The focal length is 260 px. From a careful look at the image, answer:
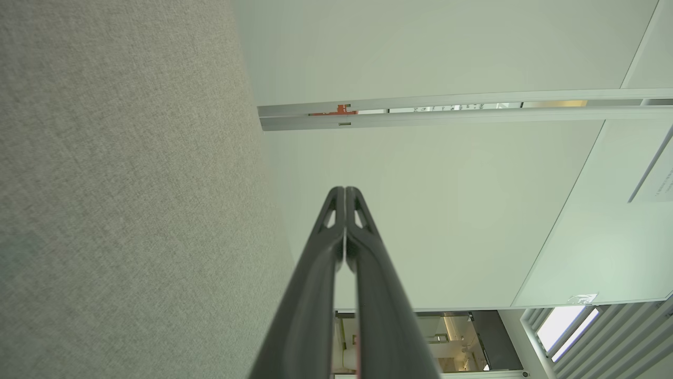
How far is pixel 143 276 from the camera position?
0.17 meters

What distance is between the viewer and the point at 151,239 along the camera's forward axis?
0.18 metres

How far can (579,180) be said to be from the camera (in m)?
0.79

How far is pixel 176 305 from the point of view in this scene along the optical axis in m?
0.20

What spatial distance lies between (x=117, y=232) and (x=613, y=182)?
3.970ft

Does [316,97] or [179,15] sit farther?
[316,97]

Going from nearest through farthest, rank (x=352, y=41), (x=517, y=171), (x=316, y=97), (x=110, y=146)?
(x=110, y=146)
(x=352, y=41)
(x=316, y=97)
(x=517, y=171)

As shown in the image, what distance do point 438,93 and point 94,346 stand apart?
0.76 m

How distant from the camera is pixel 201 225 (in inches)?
9.25

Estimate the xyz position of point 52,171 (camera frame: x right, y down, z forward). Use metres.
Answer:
(-0.143, -0.004, 0.122)

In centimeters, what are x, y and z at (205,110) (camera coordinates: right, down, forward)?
(-12.8, -6.8, 25.0)

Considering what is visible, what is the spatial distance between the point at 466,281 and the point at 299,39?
1.10 m

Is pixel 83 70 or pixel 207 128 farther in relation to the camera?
pixel 207 128

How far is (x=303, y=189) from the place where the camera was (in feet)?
2.85

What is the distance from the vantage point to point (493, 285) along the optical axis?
1073mm

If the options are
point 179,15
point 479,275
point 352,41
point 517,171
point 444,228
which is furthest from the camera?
point 479,275

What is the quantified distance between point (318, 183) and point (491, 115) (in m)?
0.54

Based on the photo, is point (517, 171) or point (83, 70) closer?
point (83, 70)

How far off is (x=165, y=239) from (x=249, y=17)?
0.61 metres

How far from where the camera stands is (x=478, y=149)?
0.76 metres

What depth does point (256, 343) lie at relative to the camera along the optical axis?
342mm

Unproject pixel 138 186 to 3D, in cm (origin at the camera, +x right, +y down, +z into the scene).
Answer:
(-13.5, 0.4, 17.1)

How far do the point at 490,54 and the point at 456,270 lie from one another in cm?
81.1
